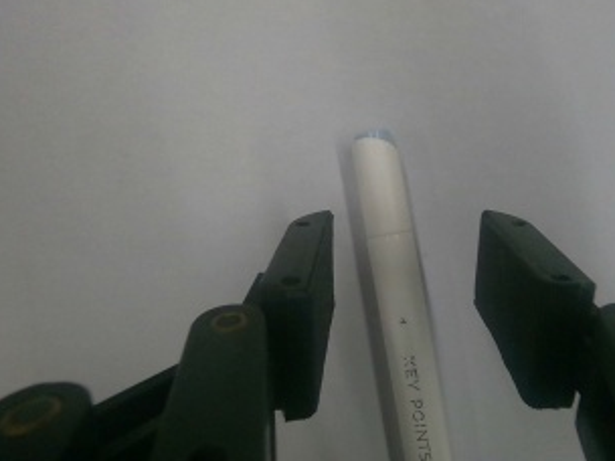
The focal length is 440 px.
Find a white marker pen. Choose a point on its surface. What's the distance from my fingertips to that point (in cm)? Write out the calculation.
Where the fingertips would meet: pixel (394, 252), depth ~ 11.2 cm
White marker pen: pixel (387, 269), depth ~ 11.5 cm
Ahead = object depth - fingertip depth = 11.5 - 11.2 = 0.3 cm
Right of the fingertips ~ -0.2 cm
Down from the fingertips ~ 0.5 cm
Straight-line distance = sqrt(ahead**2 + right**2 + down**2) = sqrt(0.3**2 + (-0.2)**2 + 0.5**2) = 0.6 cm
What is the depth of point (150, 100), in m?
0.12
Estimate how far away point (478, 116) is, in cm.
12.9
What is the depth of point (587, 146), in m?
0.13
